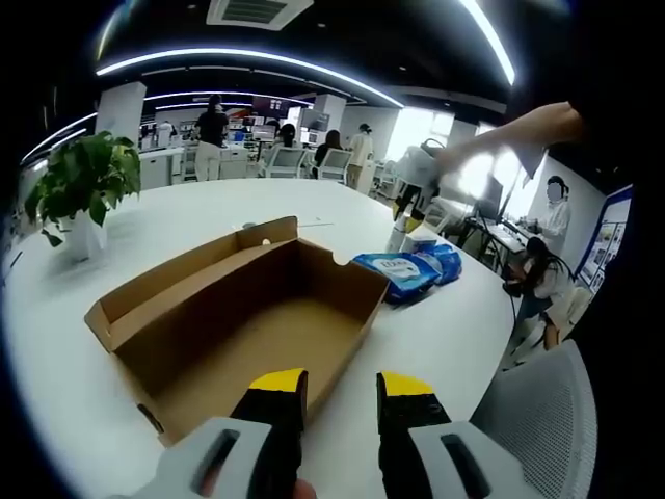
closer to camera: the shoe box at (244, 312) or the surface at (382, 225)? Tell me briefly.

the shoe box at (244, 312)

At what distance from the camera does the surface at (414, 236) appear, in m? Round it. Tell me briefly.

The surface at (414, 236) sits about 0.55 m away.

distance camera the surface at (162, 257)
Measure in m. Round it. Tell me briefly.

About 0.34 m from the camera.

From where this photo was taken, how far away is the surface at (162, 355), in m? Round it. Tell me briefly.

I'd say 0.17 m.

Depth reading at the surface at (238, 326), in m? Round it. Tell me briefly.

Maybe 0.27 m.

